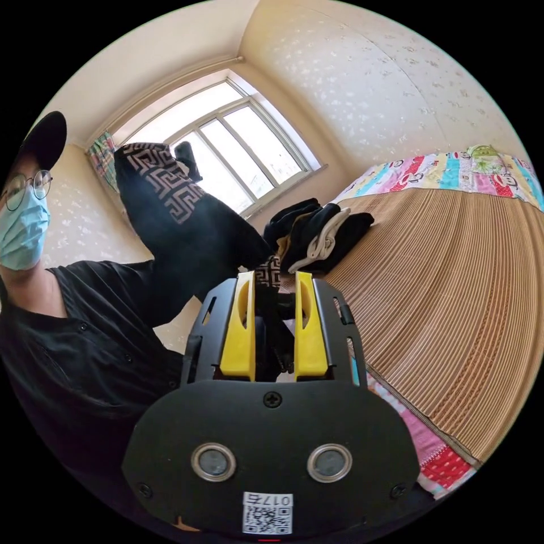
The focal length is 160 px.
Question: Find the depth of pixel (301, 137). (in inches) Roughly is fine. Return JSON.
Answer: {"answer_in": 51}

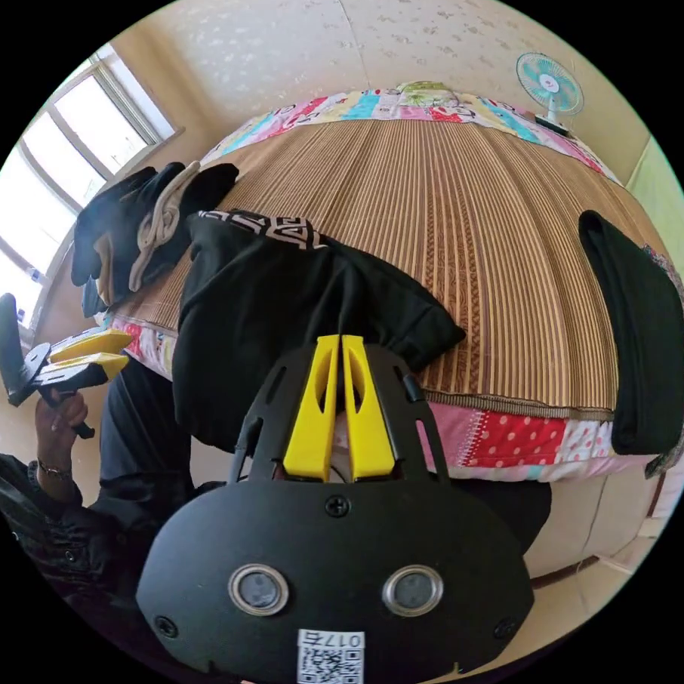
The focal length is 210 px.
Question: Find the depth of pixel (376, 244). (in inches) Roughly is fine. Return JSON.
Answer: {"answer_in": 9}

